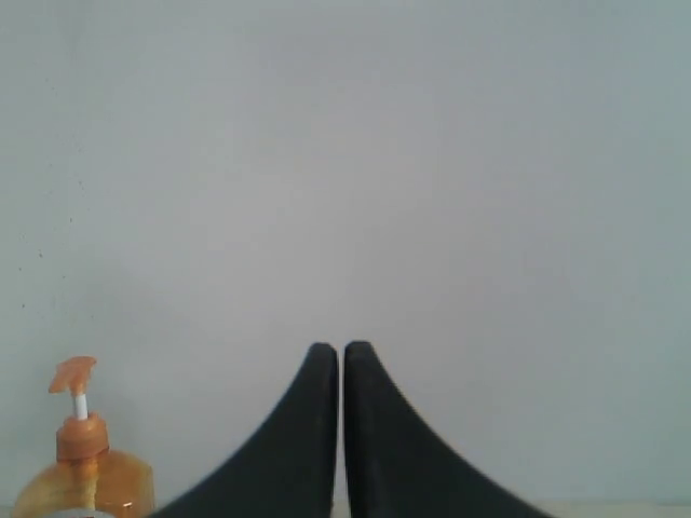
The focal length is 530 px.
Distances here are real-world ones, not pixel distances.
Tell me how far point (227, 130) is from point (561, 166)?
1.313 feet

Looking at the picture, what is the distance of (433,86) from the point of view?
62.5 cm

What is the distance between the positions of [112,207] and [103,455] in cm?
33.0

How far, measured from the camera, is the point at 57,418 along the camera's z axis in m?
0.699

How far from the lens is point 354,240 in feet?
2.145

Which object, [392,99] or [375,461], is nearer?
[375,461]

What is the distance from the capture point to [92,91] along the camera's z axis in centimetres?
63.8

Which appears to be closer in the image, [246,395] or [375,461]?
[375,461]

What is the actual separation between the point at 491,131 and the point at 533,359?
0.289 meters

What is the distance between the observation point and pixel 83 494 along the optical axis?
38.7 centimetres

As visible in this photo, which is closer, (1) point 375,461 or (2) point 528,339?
(1) point 375,461

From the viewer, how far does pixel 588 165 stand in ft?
2.075

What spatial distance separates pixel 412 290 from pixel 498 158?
19.0 cm

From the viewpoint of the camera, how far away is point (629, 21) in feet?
2.003

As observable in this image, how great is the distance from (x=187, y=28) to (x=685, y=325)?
696 mm

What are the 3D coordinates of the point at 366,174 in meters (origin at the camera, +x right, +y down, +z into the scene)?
(0.027, -0.075, 0.641)

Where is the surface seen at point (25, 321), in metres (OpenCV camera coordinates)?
(-0.403, 0.107, 0.680)

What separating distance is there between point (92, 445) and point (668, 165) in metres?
0.658

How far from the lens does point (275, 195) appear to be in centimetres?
64.7

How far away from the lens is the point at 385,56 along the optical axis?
0.623 metres

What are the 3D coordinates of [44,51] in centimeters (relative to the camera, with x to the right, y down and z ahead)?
(-35.3, -21.9, 63.4)
